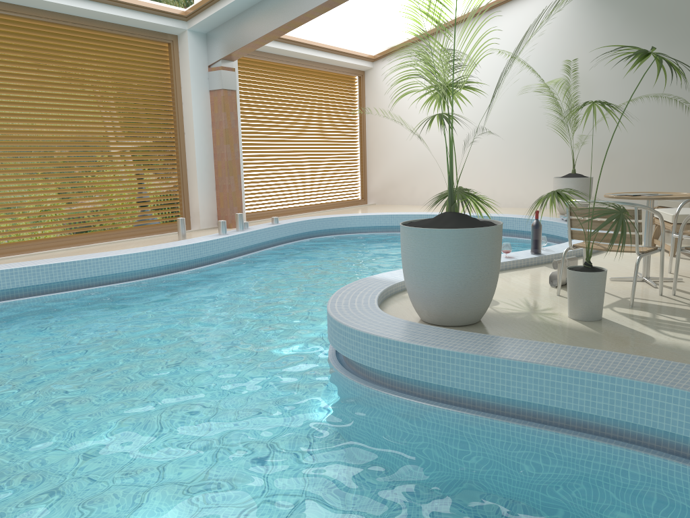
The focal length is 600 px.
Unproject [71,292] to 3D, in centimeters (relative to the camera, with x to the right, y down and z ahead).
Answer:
(-293, 36, 639)

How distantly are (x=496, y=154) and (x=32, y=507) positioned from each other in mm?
11083

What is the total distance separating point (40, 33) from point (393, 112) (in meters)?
7.50

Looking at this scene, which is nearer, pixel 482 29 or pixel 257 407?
pixel 257 407

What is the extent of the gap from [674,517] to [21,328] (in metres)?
4.83

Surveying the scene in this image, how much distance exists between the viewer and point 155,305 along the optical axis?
5709 millimetres

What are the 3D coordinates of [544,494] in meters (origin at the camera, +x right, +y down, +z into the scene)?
(0.79, 0.93, 2.38)

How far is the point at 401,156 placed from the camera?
1332 centimetres

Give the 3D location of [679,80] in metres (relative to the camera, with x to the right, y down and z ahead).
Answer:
(5.67, -3.02, 10.13)

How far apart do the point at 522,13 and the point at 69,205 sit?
28.8 ft

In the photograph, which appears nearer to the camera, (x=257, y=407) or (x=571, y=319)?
(x=257, y=407)

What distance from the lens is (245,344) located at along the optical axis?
440 cm

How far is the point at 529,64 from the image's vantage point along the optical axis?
11.5 meters

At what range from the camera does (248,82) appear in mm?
10917

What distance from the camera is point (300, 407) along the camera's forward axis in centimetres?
326

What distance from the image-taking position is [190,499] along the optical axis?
2403mm

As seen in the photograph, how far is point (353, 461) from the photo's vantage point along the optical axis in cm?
267

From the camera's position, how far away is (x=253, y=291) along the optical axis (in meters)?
6.19

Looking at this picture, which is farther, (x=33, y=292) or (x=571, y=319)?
(x=33, y=292)

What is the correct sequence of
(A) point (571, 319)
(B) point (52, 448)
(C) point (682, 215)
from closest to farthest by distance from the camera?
(B) point (52, 448), (A) point (571, 319), (C) point (682, 215)

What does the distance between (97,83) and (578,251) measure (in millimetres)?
6772

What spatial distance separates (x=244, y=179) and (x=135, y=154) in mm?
2347

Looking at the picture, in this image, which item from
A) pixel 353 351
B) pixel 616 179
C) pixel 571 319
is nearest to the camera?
pixel 353 351
